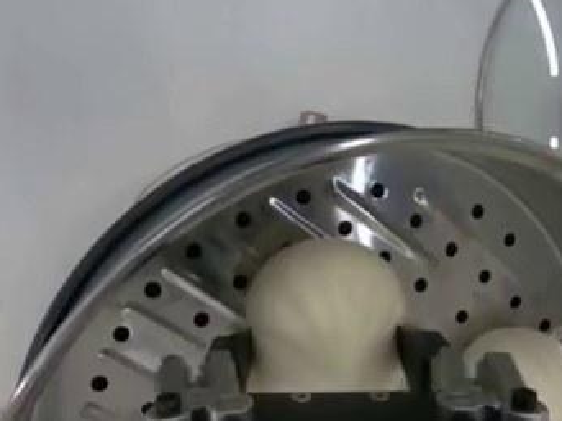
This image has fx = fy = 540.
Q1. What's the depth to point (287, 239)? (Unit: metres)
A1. 0.236 m.

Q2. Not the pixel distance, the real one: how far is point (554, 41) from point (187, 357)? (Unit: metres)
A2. 0.376 m.

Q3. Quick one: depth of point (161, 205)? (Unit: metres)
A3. 0.212 m.

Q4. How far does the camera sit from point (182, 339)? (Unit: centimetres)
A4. 23.2 cm.

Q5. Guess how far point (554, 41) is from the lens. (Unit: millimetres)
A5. 421 mm.

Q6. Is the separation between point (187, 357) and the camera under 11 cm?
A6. No.

